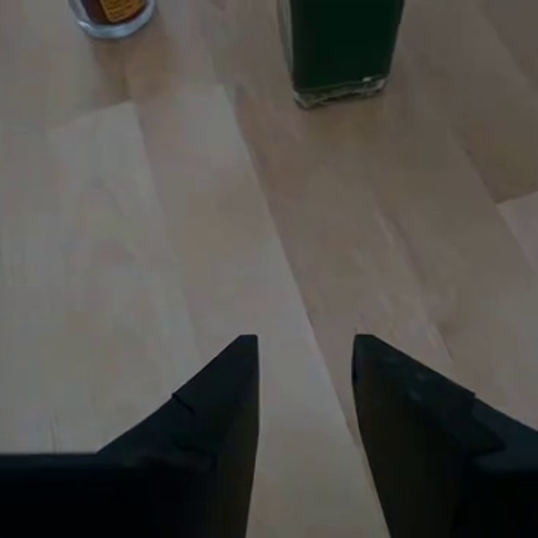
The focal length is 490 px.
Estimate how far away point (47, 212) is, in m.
0.209
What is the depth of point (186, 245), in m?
0.198
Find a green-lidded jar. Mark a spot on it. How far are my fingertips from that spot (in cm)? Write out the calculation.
Where the fingertips would meet: pixel (306, 353), depth ≈ 10.9 cm
Green-lidded jar: pixel (339, 32), depth ≈ 18.9 cm
Ahead = object depth - fingertip depth = 18.9 - 10.9 = 8.0 cm
Right of the fingertips ≈ 2.1 cm
Down from the fingertips ≈ -11.2 cm
Total distance = √(ahead² + right² + down²) = √(8.0² + 2.1² + (-11.2)²) = 13.9 cm
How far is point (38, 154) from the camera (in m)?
0.221
